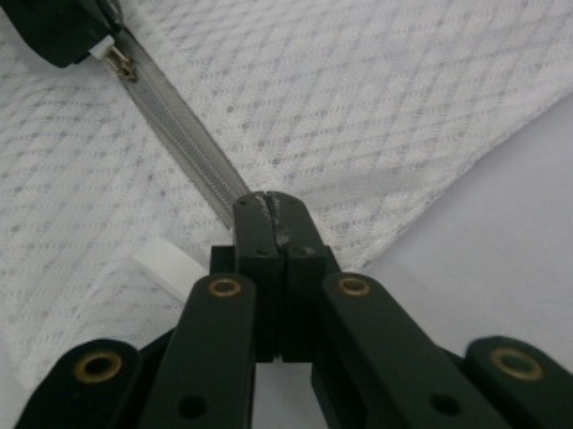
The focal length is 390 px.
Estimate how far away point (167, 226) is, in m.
0.104
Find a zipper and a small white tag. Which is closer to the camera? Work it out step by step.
Zipper: pixel (172, 120), depth ≈ 12.5 cm
Small white tag: pixel (169, 265), depth ≈ 9.0 cm
Compare the depths: 9.0 < 12.5
Closer to the camera: small white tag
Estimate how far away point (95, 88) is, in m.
0.139
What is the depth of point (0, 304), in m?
0.111
